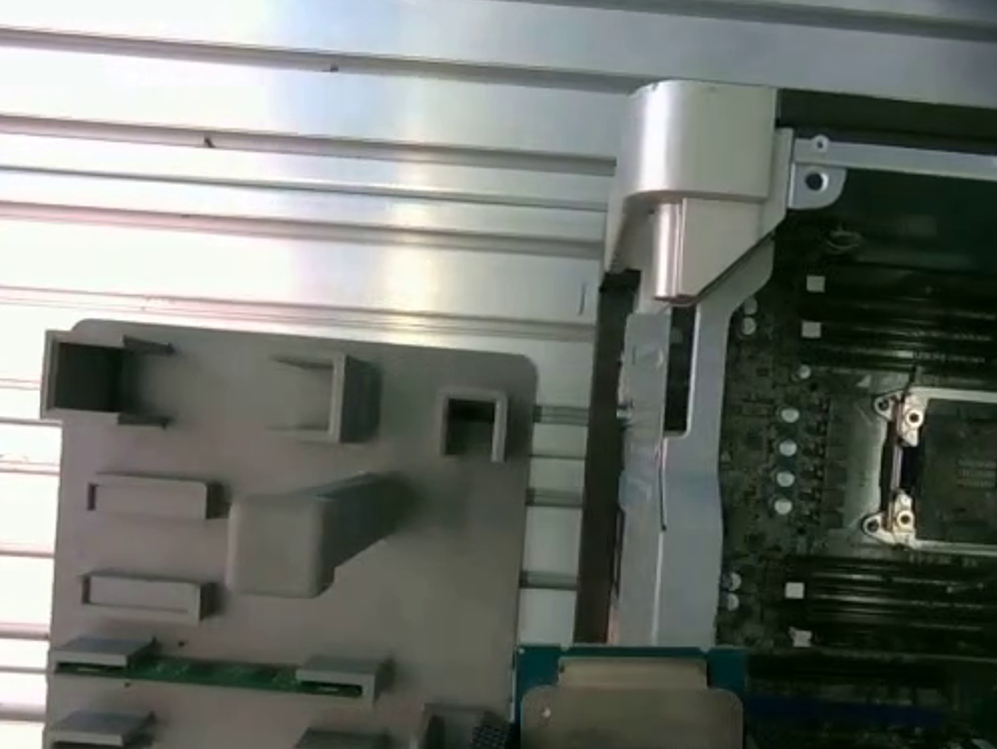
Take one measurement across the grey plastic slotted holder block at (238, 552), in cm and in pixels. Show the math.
Real size: about 21.8 cm
Opposite edges: (56, 539), (519, 573)
Size in the image = sqrt((519 - 56)^2 + (573 - 539)^2) = 464 px
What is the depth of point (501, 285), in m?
0.377
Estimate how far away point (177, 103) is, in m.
0.371
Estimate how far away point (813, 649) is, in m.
0.367
